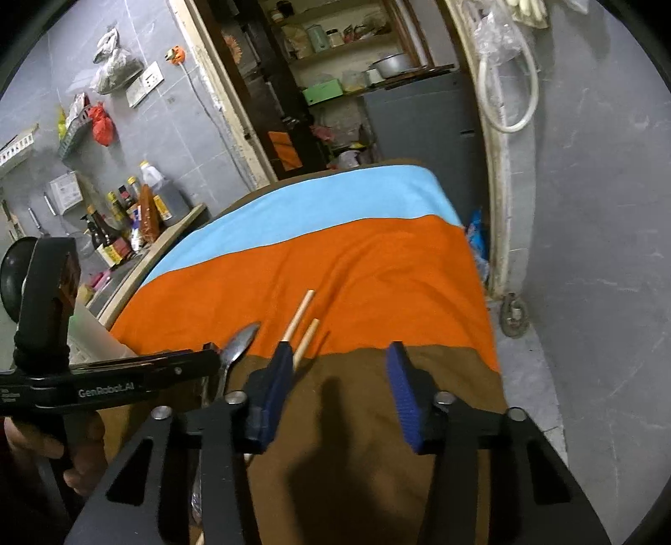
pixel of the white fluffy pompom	White fluffy pompom not visible
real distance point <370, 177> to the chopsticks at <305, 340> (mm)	261
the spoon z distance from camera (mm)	190
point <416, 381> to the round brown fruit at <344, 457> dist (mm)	Not in the image
